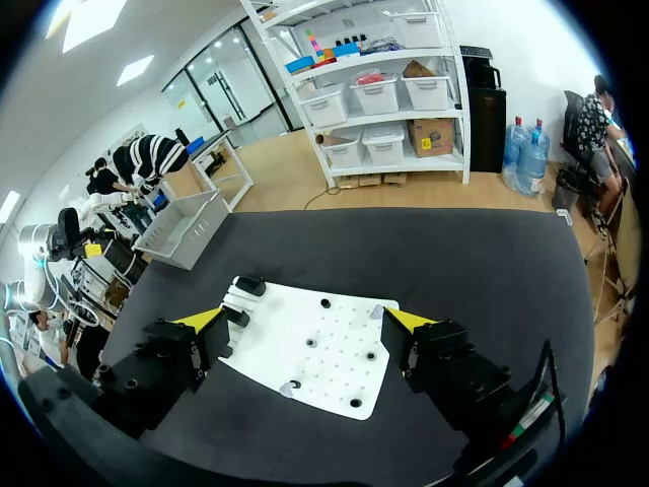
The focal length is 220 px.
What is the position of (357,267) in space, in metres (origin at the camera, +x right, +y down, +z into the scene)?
(0.070, 0.047, 0.322)

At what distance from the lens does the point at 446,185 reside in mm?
1353

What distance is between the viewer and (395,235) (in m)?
0.33

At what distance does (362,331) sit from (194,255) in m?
0.45

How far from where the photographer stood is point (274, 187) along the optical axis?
7.329ft

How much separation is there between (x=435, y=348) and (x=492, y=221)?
33.7 cm

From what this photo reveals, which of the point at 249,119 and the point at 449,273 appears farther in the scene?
the point at 249,119

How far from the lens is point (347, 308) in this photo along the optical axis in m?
0.28

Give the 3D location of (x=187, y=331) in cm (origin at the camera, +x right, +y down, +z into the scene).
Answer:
(-4.8, 3.6, 6.7)

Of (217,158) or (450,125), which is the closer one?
(450,125)

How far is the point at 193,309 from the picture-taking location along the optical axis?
389 millimetres

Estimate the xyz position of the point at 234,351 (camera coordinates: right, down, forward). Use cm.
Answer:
(-12.1, 18.0, 28.6)

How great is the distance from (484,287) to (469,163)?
1.43m

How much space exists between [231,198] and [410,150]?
79.45 inches

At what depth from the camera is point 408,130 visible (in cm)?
145.0

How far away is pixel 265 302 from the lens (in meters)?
0.33

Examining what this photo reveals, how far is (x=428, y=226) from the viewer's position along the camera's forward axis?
0.32m

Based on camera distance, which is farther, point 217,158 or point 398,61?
point 217,158

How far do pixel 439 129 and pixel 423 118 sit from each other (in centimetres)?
15.4

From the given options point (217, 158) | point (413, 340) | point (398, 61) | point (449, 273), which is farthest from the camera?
point (217, 158)

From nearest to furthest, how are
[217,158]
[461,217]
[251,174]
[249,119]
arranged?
[461,217]
[251,174]
[249,119]
[217,158]

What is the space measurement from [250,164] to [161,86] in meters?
2.91

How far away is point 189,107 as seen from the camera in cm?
320.8
